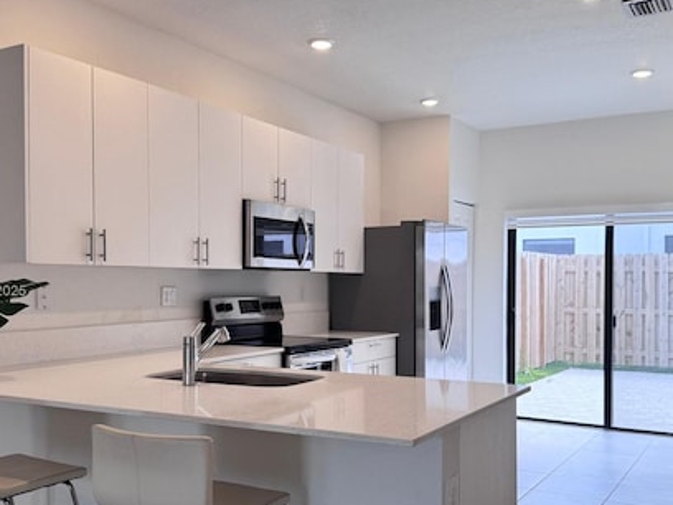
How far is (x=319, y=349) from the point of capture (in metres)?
4.32

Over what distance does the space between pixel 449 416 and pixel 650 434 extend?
463 centimetres

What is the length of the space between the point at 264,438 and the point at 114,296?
5.80 feet

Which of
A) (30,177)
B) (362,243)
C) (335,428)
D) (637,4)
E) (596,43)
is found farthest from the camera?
(362,243)

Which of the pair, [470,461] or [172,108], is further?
[172,108]

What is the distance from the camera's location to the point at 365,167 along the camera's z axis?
601 centimetres

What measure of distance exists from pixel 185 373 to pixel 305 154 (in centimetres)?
241

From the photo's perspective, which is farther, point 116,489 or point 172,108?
point 172,108

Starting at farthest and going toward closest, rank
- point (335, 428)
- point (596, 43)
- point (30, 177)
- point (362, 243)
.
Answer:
point (362, 243) → point (596, 43) → point (30, 177) → point (335, 428)

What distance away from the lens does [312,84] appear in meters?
5.08

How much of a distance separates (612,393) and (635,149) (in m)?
2.05

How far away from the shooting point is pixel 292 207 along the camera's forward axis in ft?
15.0

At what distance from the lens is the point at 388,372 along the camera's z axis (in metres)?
5.20

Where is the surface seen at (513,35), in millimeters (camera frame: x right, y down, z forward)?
(974, -1186, 4082)

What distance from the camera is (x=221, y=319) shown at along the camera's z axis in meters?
4.33

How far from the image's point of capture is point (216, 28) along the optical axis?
13.1ft

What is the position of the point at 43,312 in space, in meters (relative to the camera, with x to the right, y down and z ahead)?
(-1.36, 0.28, 3.39)

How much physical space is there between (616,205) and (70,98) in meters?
4.52

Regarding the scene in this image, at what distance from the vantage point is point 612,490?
4.28 m

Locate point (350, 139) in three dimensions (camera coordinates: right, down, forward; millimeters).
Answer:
(111, -886, 5834)

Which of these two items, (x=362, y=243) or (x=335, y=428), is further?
(x=362, y=243)

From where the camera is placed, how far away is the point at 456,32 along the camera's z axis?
401cm

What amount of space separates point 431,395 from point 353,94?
3.41m
